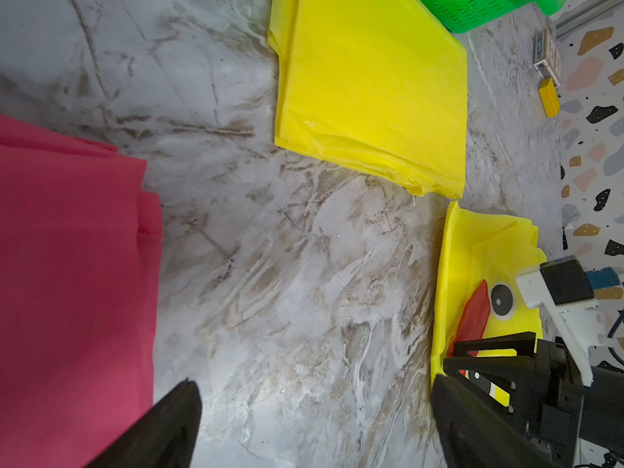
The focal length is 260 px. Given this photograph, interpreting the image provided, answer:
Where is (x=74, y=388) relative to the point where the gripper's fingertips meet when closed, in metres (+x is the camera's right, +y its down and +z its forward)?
(-0.097, 0.005, 0.012)

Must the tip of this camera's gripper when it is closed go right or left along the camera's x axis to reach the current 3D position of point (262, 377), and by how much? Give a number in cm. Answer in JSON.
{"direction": "left", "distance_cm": 3.6}

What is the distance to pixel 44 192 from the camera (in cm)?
10.1

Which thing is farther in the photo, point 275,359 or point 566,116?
point 566,116

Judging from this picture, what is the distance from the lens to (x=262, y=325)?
7.18 inches

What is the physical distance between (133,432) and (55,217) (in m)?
0.08

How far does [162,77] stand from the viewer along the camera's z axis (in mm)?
158

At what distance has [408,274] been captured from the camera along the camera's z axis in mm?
266

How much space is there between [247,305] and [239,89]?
13.7 cm

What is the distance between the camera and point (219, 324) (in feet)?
0.55

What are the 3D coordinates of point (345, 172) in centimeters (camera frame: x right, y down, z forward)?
(2.9, -4.9, 22.8)

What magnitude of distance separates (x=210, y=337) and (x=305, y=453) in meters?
0.12

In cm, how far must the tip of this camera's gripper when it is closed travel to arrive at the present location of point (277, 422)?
11.9

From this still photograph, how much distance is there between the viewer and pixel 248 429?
174mm

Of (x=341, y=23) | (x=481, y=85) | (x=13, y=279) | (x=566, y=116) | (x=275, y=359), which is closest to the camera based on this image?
(x=13, y=279)

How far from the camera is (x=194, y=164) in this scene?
6.46 inches

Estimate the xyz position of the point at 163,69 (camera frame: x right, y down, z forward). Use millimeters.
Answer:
(-87, -90, 158)

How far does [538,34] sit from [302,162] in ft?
1.86

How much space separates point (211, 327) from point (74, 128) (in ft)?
0.40

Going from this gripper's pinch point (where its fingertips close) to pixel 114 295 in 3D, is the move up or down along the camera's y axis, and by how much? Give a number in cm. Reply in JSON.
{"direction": "up", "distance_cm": 2.8}

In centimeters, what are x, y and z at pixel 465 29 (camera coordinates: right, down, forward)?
(17.2, -21.4, 29.6)

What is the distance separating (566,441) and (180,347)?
281 millimetres

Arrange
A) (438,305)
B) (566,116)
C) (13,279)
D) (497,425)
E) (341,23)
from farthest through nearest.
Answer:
1. (566,116)
2. (438,305)
3. (341,23)
4. (13,279)
5. (497,425)

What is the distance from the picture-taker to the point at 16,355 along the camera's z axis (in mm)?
94

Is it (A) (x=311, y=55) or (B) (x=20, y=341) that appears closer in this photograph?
(B) (x=20, y=341)

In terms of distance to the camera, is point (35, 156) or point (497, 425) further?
point (35, 156)

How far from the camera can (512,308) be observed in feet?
1.14
